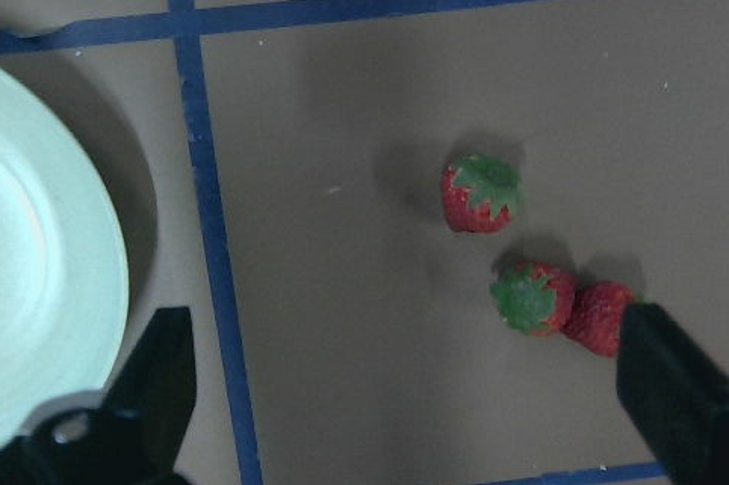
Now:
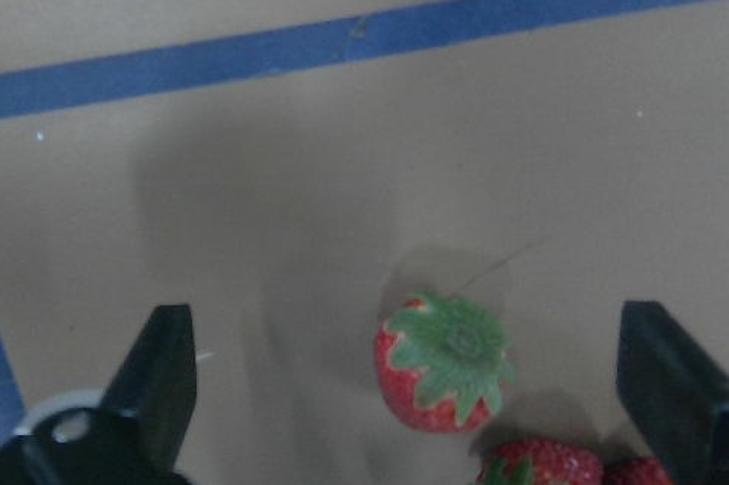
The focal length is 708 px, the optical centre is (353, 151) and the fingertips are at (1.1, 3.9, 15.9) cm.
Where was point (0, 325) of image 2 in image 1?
[218, 159]
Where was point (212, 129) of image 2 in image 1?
[357, 46]
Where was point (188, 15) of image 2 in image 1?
out of view
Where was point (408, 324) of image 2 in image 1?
[464, 163]
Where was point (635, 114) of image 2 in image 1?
[604, 54]
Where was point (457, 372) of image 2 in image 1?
[492, 188]
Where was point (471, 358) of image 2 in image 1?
[500, 183]
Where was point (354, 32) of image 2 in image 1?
out of view
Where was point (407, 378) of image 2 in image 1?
[462, 192]
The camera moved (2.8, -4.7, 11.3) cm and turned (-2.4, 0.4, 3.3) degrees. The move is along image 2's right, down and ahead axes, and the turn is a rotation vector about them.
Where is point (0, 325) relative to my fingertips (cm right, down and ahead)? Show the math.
In image 1: (218, 159)
Lens distortion: small
Corrected for the turn = (218, 159) rotated by (2.4, -0.4, -3.3) degrees = (213, 137)
Shift in x = 213 - 0 = 213 px
Pixels from centre = 213 - 353 = -140 px
Depth = (focal length * move right - pixels from centre * move ahead) / shift = (708 * 2.8 - (-140) * 11.3) / 213 = (1982.4 - (-1582)) / 213 = 3564.4 / 213 = 16.7 cm
Right of the camera = (x - centre x) * depth / focal length = (0 - 353) * 16.7 / 708 = -8.3 cm
Down from the camera = (y - centre y) * depth / focal length = (325 - 151) * 16.7 / 708 = 4.1 cm
From the fingertips = (right, down, depth) - fingertips = (-8.3, 4.1, 16.7) - (1.1, 3.9, 15.9) = (-9.4, 0.2, 0.8) cm
Is that point where the fingertips would close? no
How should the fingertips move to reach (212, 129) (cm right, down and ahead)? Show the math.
In image 1: (357, 46)
Lens distortion: small
Corrected for the turn = (357, 46) rotated by (2.4, -0.4, -3.3) degrees = (345, 16)
Shift in x = 345 - 212 = 133 px
Pixels from centre = 345 - 353 = -8 px
Depth = (focal length * move right - pixels from centre * move ahead) / shift = (708 * 2.8 - (-8) * 11.3) / 133 = (1982.4 - (-90.4)) / 133 = 2072.8 / 133 = 15.6 cm
Right of the camera = (x - centre x) * depth / focal length = (212 - 353) * 15.6 / 708 = -3.1 cm
Down from the camera = (y - centre y) * depth / focal length = (129 - 151) * 15.6 / 708 = -0.5 cm
From the fingertips = (right, down, depth) - fingertips = (-3.1, -0.5, 15.6) - (1.1, 3.9, 15.9) = (-4.2, -4.4, -0.3) cm
Is that point where the fingertips would close? no
